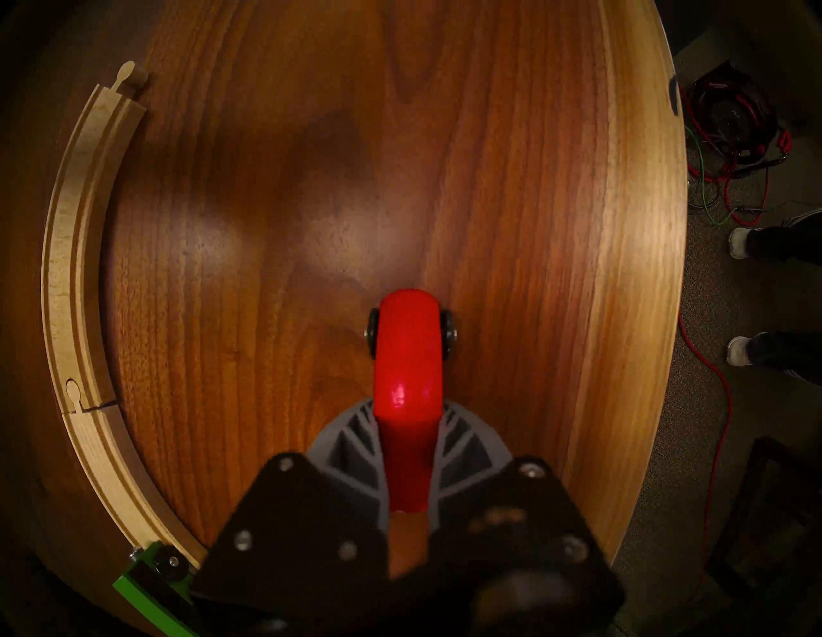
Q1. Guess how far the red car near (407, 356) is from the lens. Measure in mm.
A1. 101 millimeters.

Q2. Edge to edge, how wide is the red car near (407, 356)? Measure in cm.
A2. 2.2 centimeters.

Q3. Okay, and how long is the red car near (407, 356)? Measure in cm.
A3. 8.0 centimeters.

